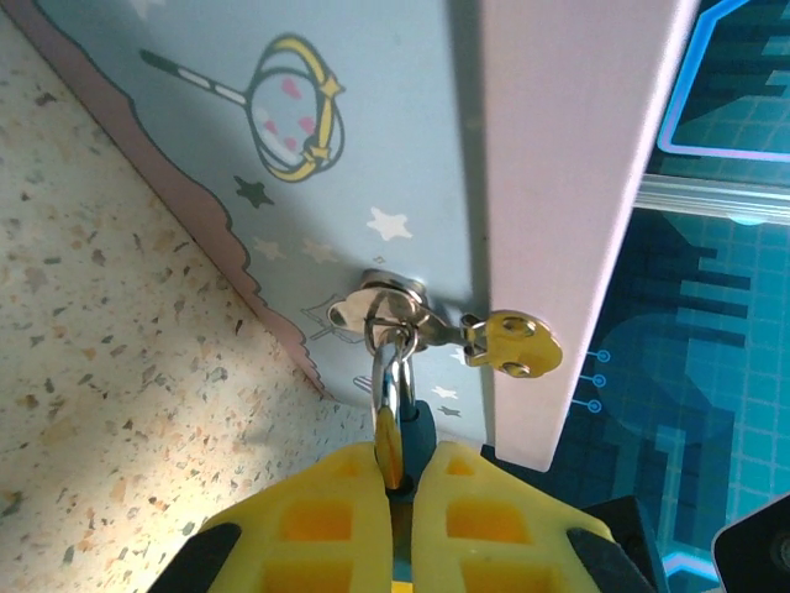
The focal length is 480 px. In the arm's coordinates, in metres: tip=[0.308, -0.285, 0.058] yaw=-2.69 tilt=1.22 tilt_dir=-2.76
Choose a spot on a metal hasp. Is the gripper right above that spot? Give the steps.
Metal hasp: at (511, 340)
Spot straight below the gripper: (203, 409)
Offset right in the picture ≈ 0.011 m
Offset up in the picture ≈ 0.028 m
Picture right, in the arm's axes = (cos(yaw), sin(yaw)) = (cos(-2.69), sin(-2.69)) = (-0.900, -0.436)
Picture up, in the arm's axes = (-sin(yaw), cos(yaw)) = (0.436, -0.900)
Move = offset right * picture right + offset up * picture up = 0.011 * (-0.900, -0.436) + 0.028 * (0.436, -0.900) = (0.002, -0.030) m
Goal = tip + move = (0.308, -0.285) + (0.002, -0.030) = (0.310, -0.315) m
Length of the move = sqrt(0.002^2 + (-0.030)^2) = 0.030 m
Lined up (within 0.02 m)? 0.030 >= 0.02, so no
